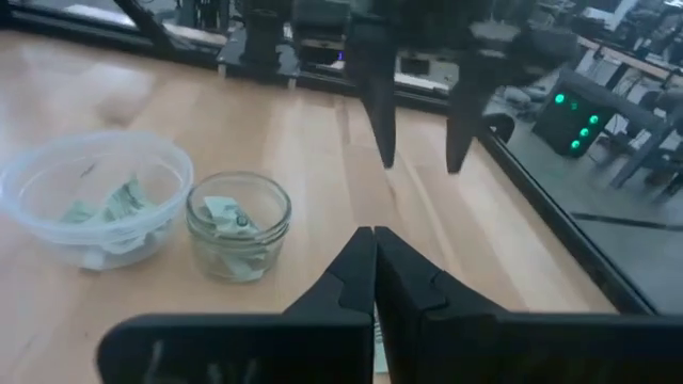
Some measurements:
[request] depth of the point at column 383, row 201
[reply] about 368mm
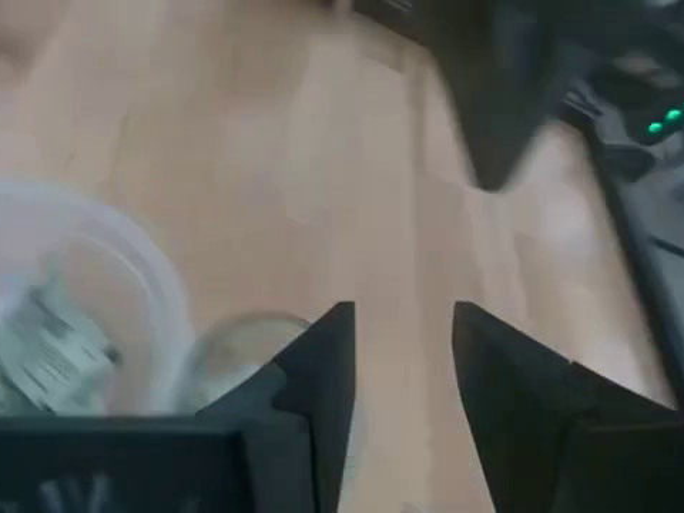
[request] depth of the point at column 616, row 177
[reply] about 472mm
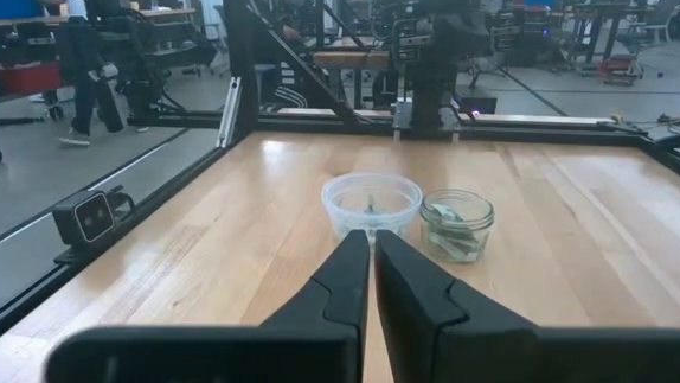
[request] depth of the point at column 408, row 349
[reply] about 73mm
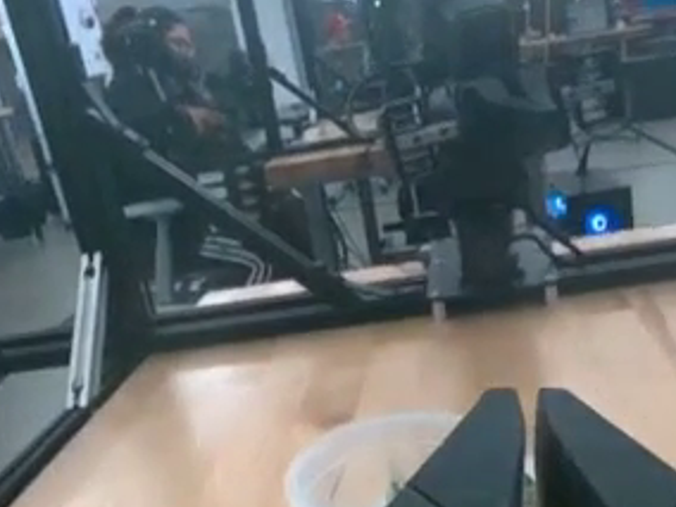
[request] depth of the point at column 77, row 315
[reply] about 739mm
